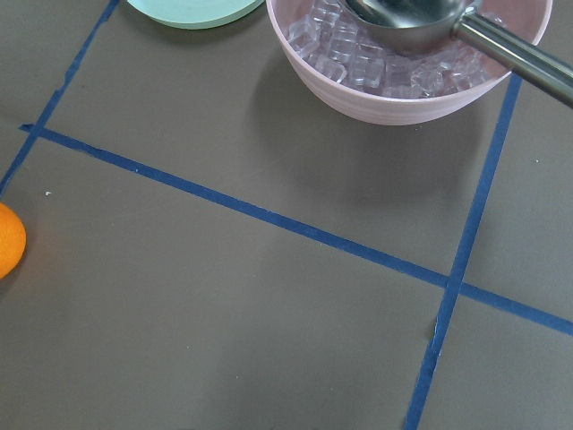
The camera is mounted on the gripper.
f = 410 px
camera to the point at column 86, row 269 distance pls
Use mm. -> Approx. 355 millimetres
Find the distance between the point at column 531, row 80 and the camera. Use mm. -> Approx. 253 millimetres
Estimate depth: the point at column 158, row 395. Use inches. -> Approx. 12.7 inches
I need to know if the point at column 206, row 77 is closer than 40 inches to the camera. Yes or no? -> Yes
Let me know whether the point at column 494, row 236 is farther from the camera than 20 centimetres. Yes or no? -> Yes
